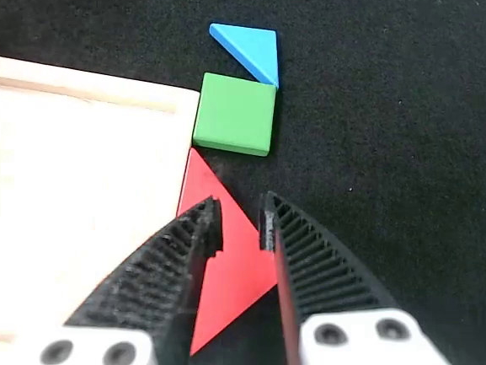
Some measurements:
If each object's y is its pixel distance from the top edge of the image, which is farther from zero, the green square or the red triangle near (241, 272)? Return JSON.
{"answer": "the red triangle"}
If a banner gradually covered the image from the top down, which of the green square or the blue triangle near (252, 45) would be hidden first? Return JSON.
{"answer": "the blue triangle"}
